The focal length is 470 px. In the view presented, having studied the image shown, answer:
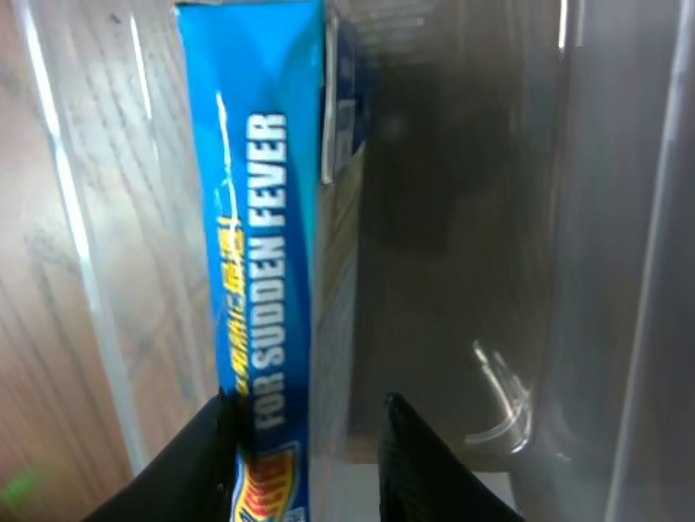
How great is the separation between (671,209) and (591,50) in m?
0.063

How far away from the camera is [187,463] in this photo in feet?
0.210

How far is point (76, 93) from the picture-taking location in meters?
0.187

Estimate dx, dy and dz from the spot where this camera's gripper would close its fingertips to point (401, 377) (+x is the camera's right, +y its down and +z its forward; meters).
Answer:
(0.032, 0.017, 0.117)

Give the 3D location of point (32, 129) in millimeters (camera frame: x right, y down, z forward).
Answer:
(-139, -58, 195)

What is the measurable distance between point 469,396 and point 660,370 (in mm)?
74

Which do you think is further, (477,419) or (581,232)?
(477,419)

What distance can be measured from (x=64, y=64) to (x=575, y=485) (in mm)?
286

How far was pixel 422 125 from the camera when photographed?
6.92 inches

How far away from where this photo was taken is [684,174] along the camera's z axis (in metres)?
0.171

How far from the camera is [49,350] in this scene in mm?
233

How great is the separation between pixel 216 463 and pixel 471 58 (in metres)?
0.153

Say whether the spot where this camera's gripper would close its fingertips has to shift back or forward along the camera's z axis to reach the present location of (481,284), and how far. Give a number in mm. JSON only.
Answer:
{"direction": "forward", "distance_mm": 99}

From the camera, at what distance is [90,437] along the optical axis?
0.819ft

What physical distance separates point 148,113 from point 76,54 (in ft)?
0.125

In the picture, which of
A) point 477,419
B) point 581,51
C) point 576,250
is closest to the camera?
point 581,51

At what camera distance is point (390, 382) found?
0.699ft

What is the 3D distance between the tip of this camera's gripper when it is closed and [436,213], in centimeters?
11.4

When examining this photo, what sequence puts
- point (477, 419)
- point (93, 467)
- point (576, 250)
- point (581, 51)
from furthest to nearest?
point (93, 467) > point (477, 419) > point (576, 250) > point (581, 51)

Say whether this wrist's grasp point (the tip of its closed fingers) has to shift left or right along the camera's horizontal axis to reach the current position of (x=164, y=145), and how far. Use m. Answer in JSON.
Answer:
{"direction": "left", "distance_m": 0.068}

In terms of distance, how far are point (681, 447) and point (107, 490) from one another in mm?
288

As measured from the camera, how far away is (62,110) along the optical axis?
0.190 metres

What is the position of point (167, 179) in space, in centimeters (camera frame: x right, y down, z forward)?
(-7.7, -3.5, 19.5)

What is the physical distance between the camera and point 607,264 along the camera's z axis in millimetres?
185

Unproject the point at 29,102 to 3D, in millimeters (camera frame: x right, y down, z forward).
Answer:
(-138, -69, 190)

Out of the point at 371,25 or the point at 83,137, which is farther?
the point at 83,137
